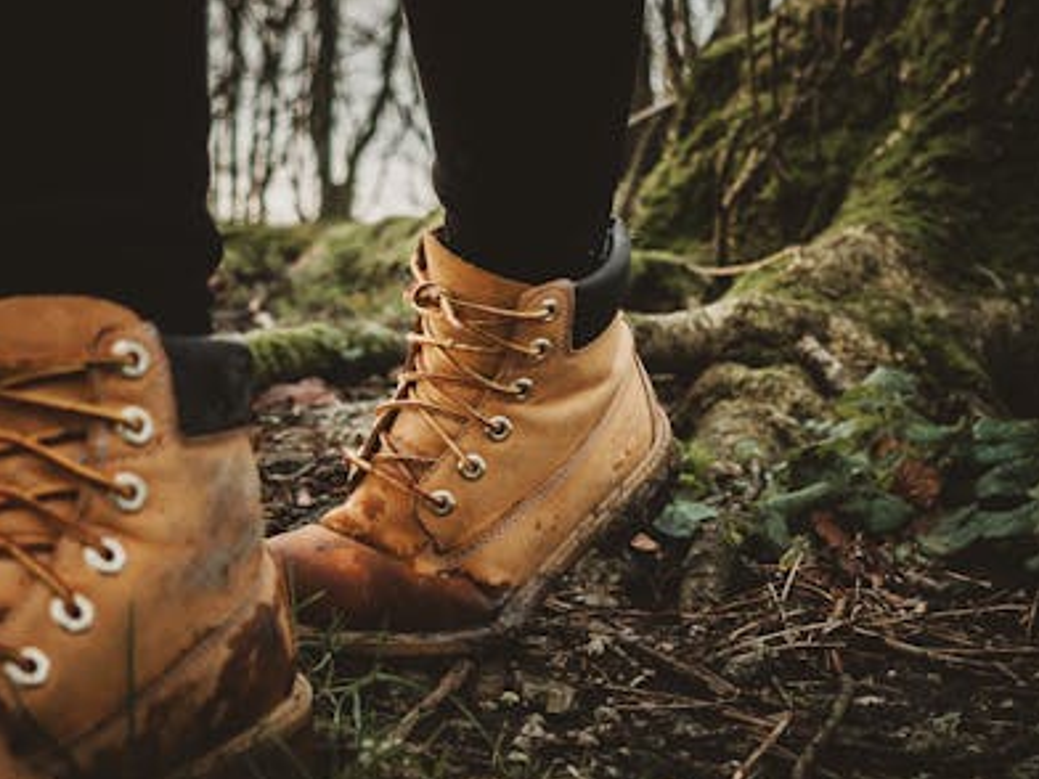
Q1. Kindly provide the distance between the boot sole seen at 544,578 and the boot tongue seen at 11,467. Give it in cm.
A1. 27.5 cm

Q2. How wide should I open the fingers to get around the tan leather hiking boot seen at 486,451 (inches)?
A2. 4.9 in

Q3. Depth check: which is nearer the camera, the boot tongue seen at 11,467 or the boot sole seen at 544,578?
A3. the boot tongue

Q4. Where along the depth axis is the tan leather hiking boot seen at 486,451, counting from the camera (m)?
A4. 0.625 m

